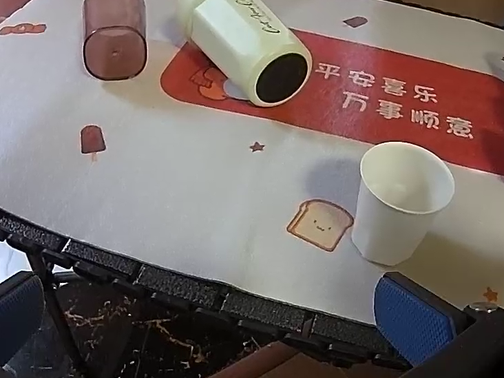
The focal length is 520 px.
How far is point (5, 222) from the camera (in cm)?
36.4
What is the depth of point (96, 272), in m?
0.338
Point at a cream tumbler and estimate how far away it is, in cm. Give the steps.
Pixel: (220, 12)
Edge pixels: (215, 65), (271, 10)
Size in pixels = √((271 - 215)² + (65 - 10)²) = 78 px
Physical size ≈ 7.1 cm
Depth = focal length × physical size / size in pixels = 520 × 7.1 / 78 = 47.3 cm
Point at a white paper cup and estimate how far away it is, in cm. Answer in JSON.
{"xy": [407, 183], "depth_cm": 34.1}
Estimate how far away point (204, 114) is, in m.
0.461
